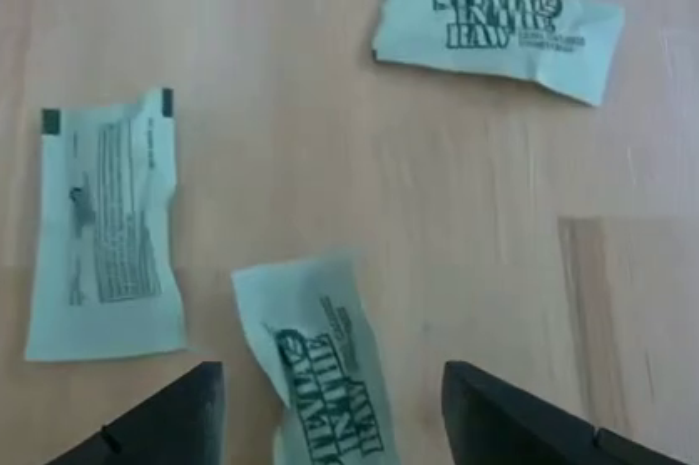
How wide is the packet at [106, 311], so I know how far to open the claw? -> 3.0 cm
